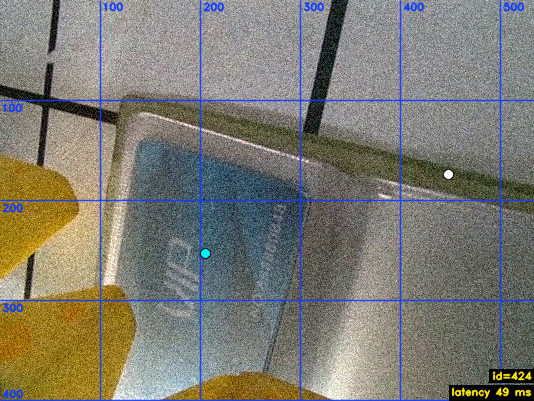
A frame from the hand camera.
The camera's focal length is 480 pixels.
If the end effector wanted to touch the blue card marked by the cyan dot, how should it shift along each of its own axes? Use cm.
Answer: Left by 0.8 cm, up by 1.1 cm and forward by 3.8 cm
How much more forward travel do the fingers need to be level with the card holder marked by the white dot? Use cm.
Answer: 2.3 cm
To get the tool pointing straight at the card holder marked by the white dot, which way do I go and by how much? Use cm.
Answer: Right by 4.2 cm and up by 3.8 cm
